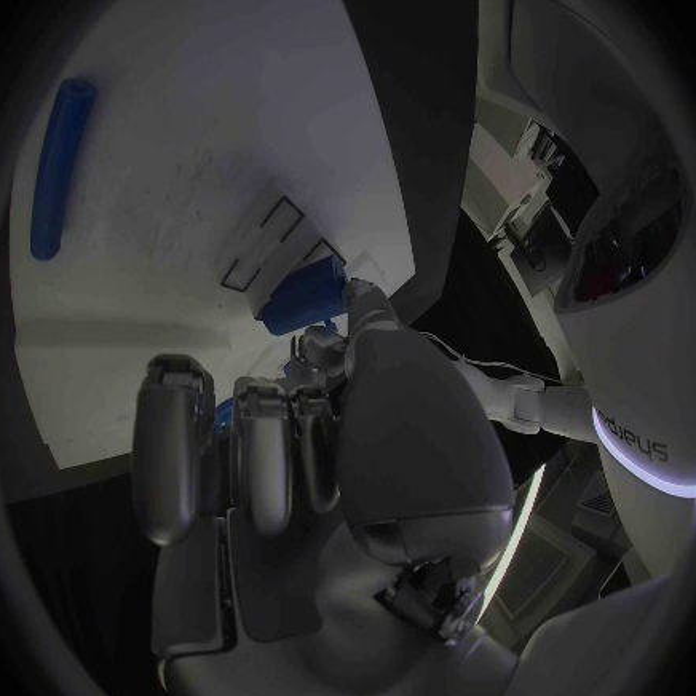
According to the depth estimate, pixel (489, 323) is 44 inches from the camera.
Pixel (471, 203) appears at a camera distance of 47 inches.
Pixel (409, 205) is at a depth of 7 inches.
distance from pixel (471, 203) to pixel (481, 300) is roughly 22 inches
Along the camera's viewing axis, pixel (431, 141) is 5 inches out.
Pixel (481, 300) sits 45 inches from the camera.
